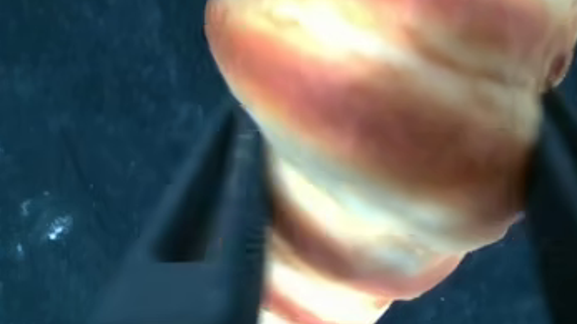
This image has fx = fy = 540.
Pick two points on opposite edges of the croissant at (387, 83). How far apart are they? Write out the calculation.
Real size ≈ 6.2 cm
Edges: (226, 83), (557, 83)
Apparent size = 557 − 226 = 331 px
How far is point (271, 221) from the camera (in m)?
0.100
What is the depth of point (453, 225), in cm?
9.1
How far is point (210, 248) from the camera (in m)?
0.078
